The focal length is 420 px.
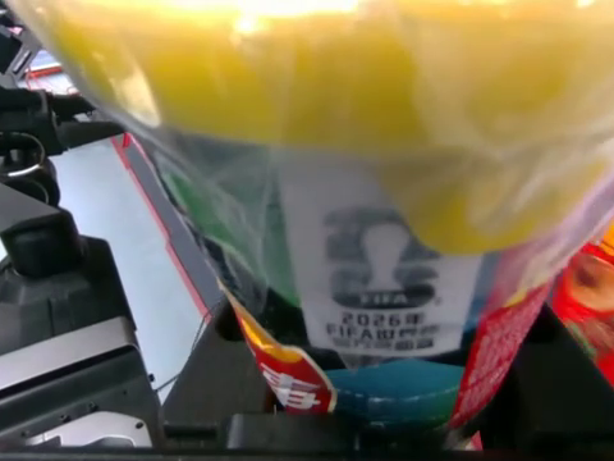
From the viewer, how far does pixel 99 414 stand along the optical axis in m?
0.428

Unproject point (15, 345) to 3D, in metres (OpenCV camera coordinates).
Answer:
(-0.316, 0.125, 0.478)

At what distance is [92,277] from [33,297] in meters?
0.067

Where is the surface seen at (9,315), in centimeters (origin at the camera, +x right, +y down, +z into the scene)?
(-34.7, 10.0, 51.4)

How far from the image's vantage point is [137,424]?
417 millimetres

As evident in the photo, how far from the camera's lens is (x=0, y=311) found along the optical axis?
52.0 cm

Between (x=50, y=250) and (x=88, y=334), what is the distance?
0.131 metres

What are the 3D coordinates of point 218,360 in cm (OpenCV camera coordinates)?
(-1.7, 2.6, 8.5)

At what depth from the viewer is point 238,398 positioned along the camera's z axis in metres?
0.078

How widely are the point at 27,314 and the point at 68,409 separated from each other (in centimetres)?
14.3

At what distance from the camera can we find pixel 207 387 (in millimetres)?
80

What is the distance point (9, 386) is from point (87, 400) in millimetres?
73

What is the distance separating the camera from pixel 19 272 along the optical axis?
0.551 meters

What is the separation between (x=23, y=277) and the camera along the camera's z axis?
55.5 centimetres

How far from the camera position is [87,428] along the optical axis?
414 millimetres

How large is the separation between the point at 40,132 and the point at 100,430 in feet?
1.083

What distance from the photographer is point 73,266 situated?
0.569 m
